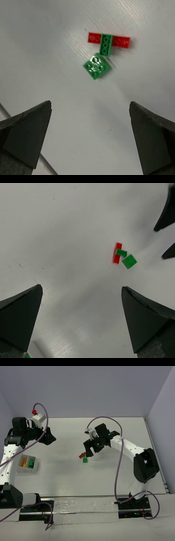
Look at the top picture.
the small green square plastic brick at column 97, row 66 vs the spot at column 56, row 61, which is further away Looks like the spot at column 56, row 61.
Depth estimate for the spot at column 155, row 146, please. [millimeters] I'd estimate 82 millimeters.
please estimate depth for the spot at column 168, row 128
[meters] The camera is 0.076 meters from the spot at column 168, row 128.
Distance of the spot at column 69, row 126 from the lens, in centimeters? I'd estimate 30.3 centimeters.
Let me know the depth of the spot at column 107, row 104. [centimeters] Looks like 25.8 centimeters.
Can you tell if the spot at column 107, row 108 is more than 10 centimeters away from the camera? yes
